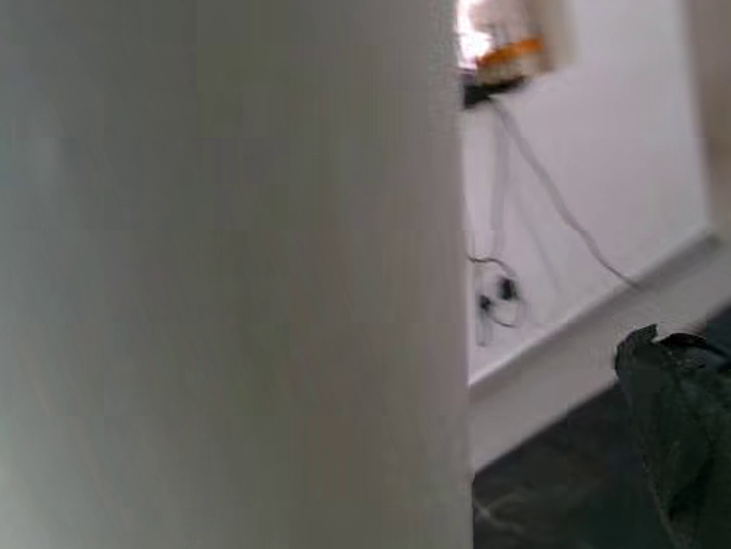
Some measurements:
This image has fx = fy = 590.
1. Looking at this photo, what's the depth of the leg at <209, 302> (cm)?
About 5.0 cm.
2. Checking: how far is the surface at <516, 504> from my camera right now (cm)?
About 39.8 cm.
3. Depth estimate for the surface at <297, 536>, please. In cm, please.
About 6.0 cm.
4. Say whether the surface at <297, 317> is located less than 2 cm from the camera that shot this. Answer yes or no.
No.
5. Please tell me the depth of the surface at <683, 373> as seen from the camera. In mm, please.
About 75 mm.
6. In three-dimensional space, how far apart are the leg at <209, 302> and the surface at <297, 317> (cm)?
About 0.8 cm.
